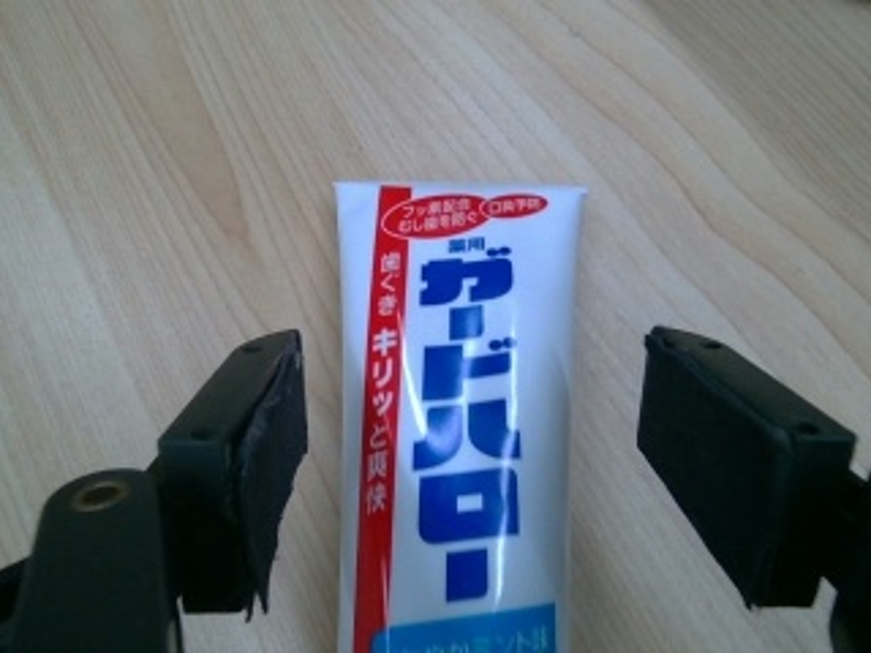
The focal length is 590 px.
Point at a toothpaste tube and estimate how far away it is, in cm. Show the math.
Pixel: (458, 251)
Endpoints: (344, 417), (567, 417)
Apparent size = 567 - 344 = 223 px
Actual size ≈ 4.4 cm
Distance = focal length · actual size / apparent size = 590 · 4.4 / 223 = 11.6 cm
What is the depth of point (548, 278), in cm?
12.6
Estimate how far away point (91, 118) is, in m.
0.163
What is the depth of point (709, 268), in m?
0.152
